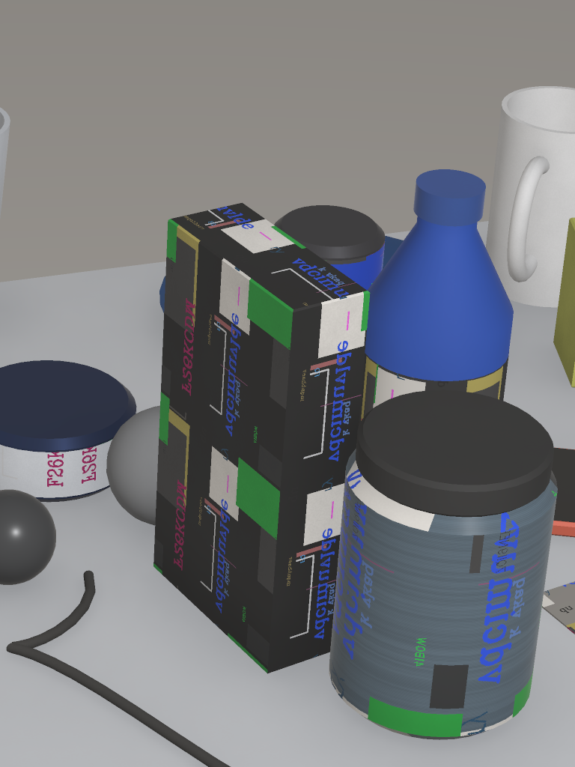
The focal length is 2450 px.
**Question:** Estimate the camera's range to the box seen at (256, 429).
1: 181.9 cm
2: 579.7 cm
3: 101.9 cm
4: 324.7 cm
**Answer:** 3

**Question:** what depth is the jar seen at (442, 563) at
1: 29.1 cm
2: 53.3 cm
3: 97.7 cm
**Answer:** 3

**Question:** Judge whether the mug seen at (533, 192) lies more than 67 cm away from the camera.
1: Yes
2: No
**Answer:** 1

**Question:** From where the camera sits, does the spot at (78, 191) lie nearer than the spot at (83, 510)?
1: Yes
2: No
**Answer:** 2

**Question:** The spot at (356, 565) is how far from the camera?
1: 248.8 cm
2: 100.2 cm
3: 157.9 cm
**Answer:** 2

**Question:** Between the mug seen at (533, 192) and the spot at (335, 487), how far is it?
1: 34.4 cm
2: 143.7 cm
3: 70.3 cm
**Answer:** 1

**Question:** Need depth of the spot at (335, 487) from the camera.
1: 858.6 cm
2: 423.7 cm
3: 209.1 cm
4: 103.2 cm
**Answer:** 4

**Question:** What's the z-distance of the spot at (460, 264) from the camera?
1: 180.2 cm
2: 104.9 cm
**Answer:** 2

